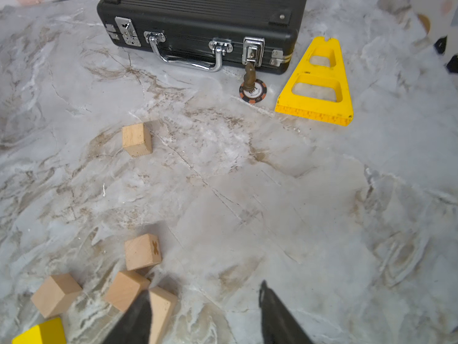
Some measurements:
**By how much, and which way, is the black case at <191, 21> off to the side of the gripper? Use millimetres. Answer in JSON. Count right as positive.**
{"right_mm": -23}

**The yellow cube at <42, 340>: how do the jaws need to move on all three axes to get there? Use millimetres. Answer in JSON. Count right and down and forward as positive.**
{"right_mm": -167, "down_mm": 138, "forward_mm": 56}

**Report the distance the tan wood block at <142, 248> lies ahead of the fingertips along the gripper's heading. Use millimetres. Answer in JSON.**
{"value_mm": 108}

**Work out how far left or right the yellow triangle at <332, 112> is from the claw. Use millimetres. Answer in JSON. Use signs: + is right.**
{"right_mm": 160}

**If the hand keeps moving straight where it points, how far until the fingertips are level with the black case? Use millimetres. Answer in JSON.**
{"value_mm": 279}

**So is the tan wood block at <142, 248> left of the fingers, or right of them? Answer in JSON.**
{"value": "left"}

